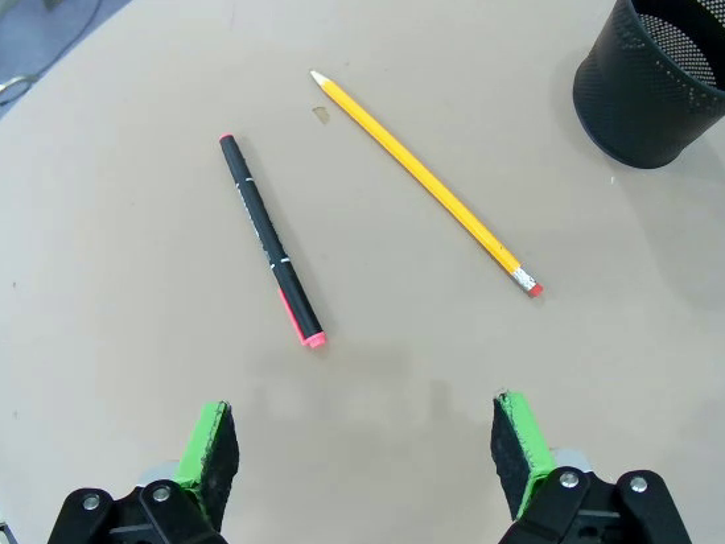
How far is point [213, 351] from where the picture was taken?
About 25.8 cm from the camera.
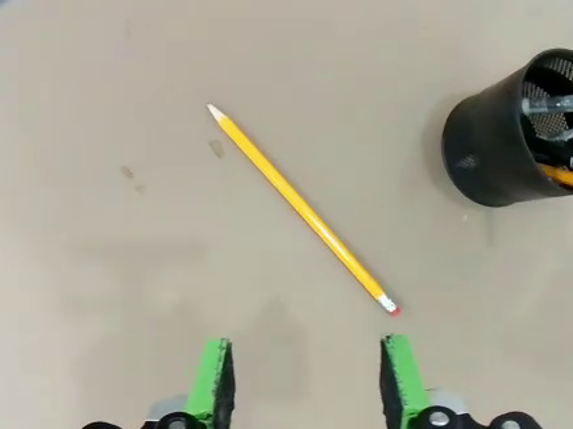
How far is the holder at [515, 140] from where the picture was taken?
About 22.0 cm from the camera.
